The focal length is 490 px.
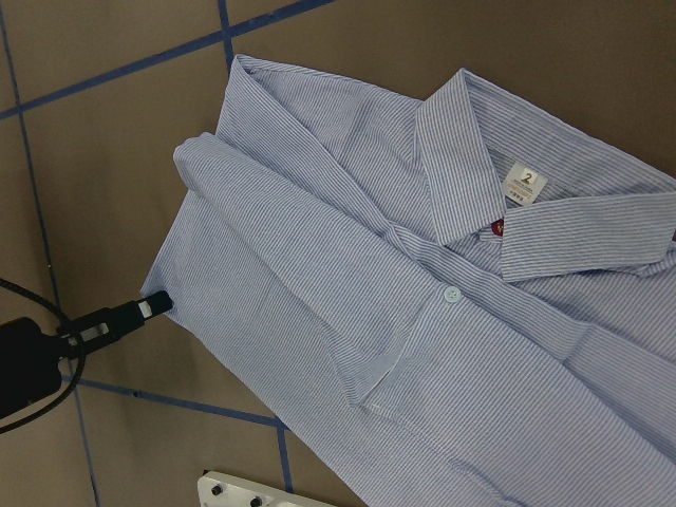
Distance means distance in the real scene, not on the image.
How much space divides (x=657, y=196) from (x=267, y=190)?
301mm

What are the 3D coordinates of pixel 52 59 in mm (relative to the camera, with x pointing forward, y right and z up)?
(582, -343, 230)

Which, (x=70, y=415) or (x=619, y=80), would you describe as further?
(x=70, y=415)

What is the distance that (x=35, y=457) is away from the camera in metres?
0.801

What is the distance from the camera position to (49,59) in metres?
0.584

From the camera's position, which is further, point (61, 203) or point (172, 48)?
point (61, 203)

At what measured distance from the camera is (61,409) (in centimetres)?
72.9

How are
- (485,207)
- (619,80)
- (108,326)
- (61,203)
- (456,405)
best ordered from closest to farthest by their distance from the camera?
(619,80) < (485,207) < (456,405) < (108,326) < (61,203)

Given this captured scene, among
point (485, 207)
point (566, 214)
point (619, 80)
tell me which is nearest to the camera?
point (619, 80)

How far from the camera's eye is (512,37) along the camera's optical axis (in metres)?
0.329

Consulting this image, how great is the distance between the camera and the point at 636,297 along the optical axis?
1.058 feet

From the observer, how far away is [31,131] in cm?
63.1

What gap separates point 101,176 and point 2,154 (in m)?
0.217

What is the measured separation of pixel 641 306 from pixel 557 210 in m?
0.083

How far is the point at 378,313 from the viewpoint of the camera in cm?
41.7

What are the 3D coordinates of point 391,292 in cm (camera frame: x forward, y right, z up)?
(40.7, 4.3, -3.3)

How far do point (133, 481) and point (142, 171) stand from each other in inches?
16.84

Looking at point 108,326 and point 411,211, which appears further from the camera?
point 108,326

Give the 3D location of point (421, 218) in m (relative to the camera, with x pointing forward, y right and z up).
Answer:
(0.380, 0.064, 0.026)

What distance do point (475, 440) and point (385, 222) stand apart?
0.607 ft

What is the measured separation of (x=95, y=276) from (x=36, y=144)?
0.190 metres

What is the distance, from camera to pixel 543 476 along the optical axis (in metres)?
0.356

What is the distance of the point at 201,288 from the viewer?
51.1cm
